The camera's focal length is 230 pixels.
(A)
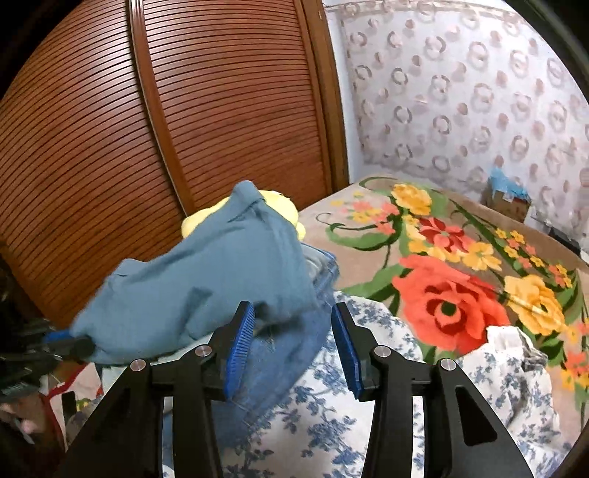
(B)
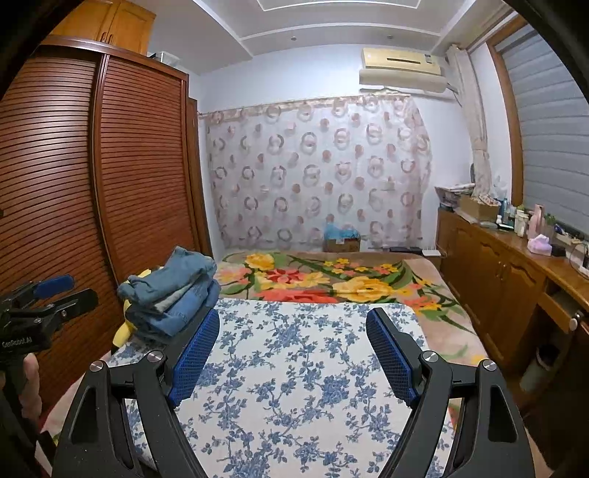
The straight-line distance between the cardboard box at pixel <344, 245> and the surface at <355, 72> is 166.9 centimeters.
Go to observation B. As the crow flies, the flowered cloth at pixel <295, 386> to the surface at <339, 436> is 11.2 centimeters.
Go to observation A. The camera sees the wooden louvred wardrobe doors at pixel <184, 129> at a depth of 55.3 centimeters.
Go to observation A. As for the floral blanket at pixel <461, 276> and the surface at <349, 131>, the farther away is the surface at <349, 131>.
